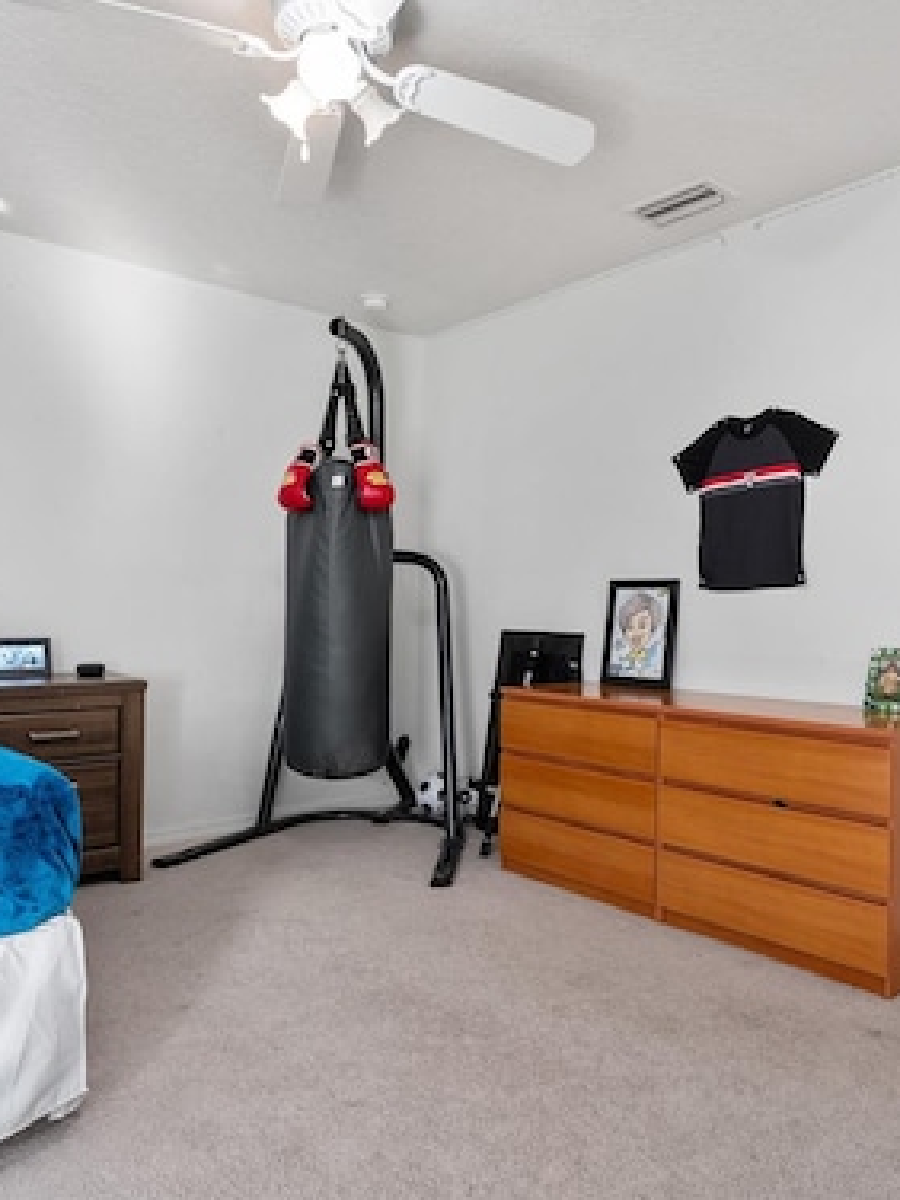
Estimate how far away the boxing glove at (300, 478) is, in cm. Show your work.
Edge pixels: (304, 444), (291, 513)
Physical size ≈ 25.8 cm
Size in pixels = √((304 - 291)² + (513 - 444)²) = 70 px
Focal length ≈ 950 px
Depth = focal length · physical size / size in pixels = 950 · 25.8 / 70 = 350.1 cm
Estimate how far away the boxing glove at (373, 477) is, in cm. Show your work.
Edge pixels: (364, 443), (379, 512)
Physical size ≈ 26.2 cm
Size in pixels = √((379 - 364)² + (512 - 443)²) = 71 px
Depth = focal length · physical size / size in pixels = 950 · 26.2 / 71 = 350.6 cm
